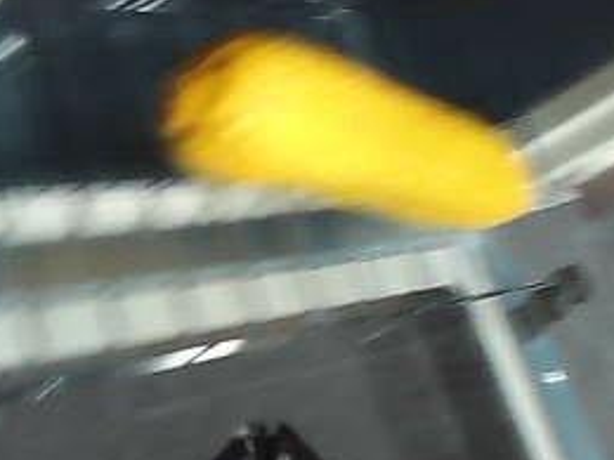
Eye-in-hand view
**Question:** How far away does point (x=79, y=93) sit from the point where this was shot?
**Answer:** Maybe 35.4 cm.

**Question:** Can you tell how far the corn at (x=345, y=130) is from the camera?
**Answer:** Depth: 28.4 cm.

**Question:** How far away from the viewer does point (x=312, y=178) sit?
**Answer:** Somewhere near 28.6 cm.

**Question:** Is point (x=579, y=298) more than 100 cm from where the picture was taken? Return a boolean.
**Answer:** false

